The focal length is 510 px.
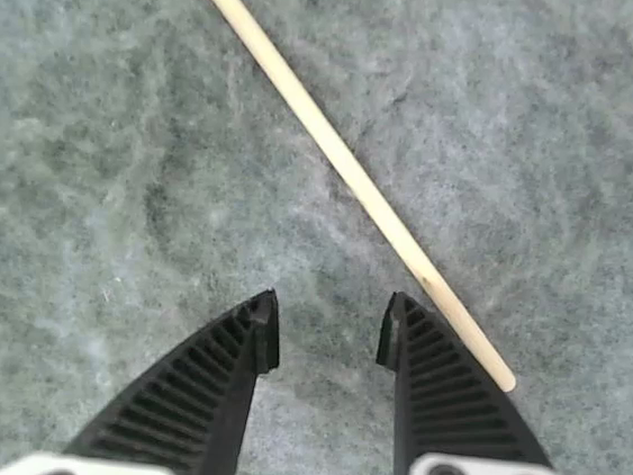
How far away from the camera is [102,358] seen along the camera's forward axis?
0.440ft

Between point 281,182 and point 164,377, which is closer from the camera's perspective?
point 164,377

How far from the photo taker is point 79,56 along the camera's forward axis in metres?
0.129

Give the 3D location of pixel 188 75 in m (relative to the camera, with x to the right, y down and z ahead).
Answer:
(-0.033, -0.042, 0.131)

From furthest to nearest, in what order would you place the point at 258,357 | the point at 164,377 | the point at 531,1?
1. the point at 531,1
2. the point at 258,357
3. the point at 164,377

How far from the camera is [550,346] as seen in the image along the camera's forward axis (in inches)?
5.68

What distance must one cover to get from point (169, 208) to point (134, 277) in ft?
0.066

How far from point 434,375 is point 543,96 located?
8.6 cm

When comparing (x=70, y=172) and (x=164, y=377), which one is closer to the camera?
(x=164, y=377)

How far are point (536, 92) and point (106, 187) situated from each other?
4.64 inches

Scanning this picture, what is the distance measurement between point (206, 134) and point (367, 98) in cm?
4.4

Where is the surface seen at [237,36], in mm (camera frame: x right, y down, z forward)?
(-21, -52, 132)

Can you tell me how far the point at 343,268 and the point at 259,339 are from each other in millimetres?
34

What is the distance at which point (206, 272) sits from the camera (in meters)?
0.135

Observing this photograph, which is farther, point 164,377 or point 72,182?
point 72,182

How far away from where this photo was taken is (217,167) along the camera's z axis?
13.3 cm

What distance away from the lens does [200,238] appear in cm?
13.4

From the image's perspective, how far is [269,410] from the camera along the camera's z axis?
0.139 meters

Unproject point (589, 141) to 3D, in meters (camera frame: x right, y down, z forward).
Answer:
(0.075, -0.027, 0.141)

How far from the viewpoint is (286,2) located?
0.435ft

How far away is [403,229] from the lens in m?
0.137

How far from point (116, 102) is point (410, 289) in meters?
0.092

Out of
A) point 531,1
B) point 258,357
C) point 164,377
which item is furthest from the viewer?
point 531,1
